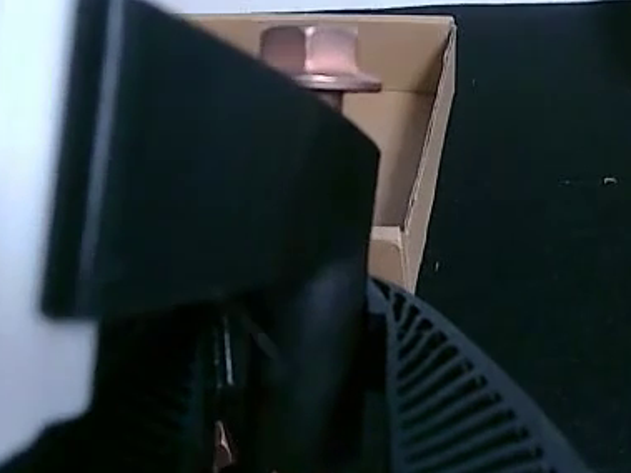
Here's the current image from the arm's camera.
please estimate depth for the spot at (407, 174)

0.342 meters.

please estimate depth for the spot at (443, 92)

0.342 meters.

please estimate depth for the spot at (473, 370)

0.105 meters.

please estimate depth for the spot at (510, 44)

0.415 meters.

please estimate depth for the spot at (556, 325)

0.271 meters.

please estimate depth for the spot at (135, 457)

0.090 meters.

